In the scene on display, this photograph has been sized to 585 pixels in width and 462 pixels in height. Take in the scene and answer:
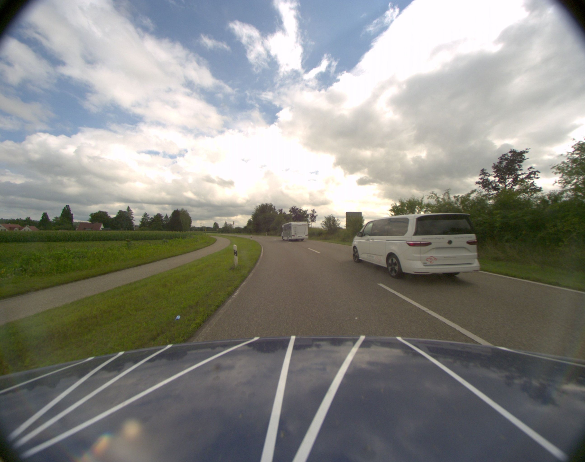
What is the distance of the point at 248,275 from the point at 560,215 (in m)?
12.1

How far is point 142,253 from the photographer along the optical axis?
14.2 meters

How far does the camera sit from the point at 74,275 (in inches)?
343

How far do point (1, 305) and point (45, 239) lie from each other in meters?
58.4

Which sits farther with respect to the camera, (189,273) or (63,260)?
(63,260)

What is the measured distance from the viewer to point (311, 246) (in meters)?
20.3

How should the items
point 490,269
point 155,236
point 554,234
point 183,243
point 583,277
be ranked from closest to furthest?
1. point 490,269
2. point 583,277
3. point 554,234
4. point 183,243
5. point 155,236

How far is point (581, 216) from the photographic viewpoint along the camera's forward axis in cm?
705

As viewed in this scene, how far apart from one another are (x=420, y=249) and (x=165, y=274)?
9274mm

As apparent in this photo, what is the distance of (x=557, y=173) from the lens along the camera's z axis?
7144mm

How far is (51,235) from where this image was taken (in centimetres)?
4369

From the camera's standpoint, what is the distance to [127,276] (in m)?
8.92

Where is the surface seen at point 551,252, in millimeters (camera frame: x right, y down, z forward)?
(9525, 730, 7595)

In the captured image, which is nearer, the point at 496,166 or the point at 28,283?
the point at 28,283

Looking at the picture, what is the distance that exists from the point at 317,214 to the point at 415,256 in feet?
161

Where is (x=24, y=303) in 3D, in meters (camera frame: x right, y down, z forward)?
(-7.33, 1.91, 5.59)

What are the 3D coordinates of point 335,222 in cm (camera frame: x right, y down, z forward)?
(677, -166, 3280)

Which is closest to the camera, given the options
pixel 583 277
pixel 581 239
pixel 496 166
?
pixel 583 277

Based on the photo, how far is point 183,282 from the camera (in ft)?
24.0

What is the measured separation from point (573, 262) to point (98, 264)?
19.3 meters

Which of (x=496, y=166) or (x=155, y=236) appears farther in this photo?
(x=155, y=236)

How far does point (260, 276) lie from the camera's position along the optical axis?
308 inches

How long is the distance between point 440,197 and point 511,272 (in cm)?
1132
